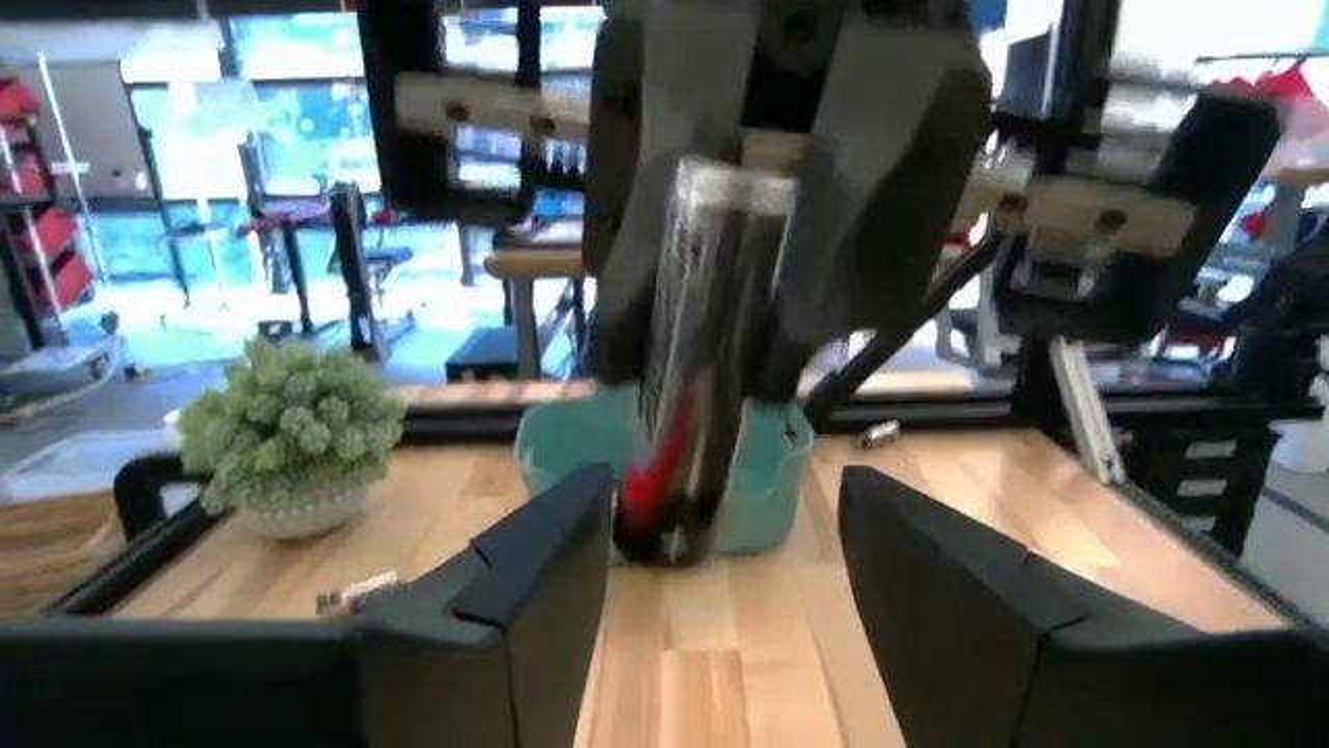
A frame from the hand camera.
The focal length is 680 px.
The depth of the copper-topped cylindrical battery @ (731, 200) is 7cm.
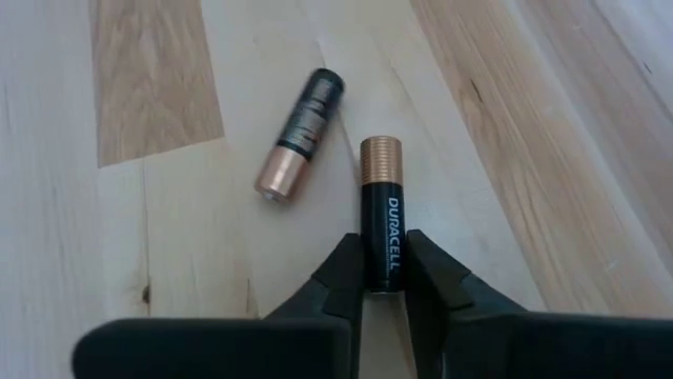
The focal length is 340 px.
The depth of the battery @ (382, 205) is 9cm.
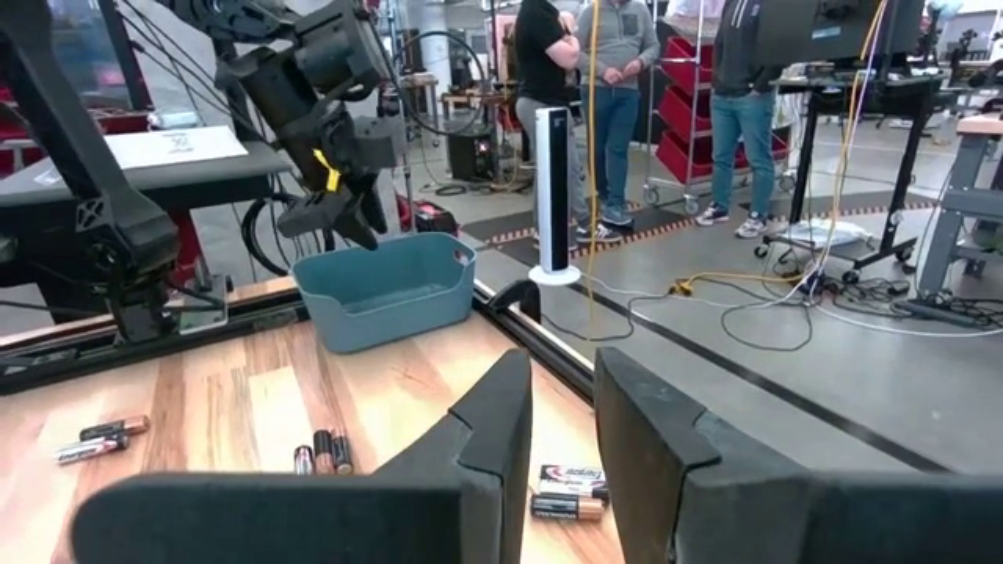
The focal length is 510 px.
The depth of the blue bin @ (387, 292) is 69cm.
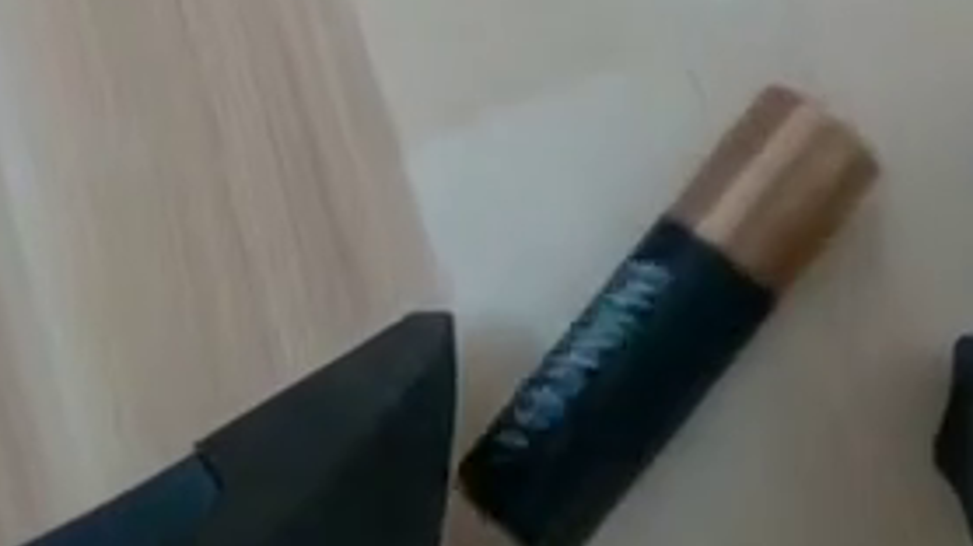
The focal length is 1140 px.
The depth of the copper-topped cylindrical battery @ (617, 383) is 10cm.
